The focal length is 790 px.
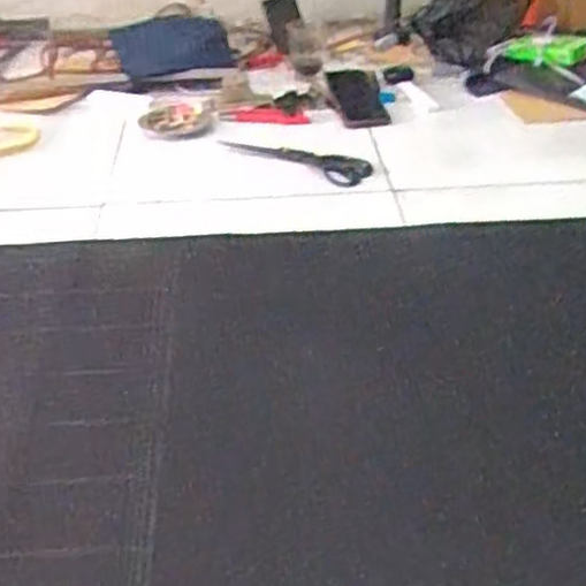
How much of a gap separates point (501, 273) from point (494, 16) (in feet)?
2.356

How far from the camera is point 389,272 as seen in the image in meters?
0.939

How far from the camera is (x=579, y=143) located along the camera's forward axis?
1138 mm

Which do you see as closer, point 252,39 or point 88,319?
point 88,319

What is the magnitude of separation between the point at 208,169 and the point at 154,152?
0.107 m

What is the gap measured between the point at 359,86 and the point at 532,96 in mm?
290

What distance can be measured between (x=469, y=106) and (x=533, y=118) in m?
0.121

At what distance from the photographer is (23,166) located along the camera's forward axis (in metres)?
1.141

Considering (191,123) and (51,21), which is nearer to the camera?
(191,123)

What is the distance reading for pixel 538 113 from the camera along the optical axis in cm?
124.0

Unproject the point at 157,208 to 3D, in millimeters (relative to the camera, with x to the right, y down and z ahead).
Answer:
(-186, -115, 1074)

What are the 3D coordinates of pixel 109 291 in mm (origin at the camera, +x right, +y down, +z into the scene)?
(-213, -1, 915)

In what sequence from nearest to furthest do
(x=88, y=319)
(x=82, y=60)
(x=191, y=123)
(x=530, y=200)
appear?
(x=88, y=319) < (x=530, y=200) < (x=191, y=123) < (x=82, y=60)

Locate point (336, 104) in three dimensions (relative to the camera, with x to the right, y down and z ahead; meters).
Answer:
(0.075, -0.322, 1.331)

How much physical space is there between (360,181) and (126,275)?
36.3 centimetres

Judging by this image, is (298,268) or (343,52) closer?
(298,268)

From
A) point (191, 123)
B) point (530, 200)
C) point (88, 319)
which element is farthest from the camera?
point (191, 123)

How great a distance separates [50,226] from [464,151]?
0.603 meters

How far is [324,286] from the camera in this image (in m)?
0.934

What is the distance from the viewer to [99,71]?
1.395 metres

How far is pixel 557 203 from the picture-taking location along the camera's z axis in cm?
108.1

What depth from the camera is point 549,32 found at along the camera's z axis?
1444 millimetres

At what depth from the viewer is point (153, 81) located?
1376mm
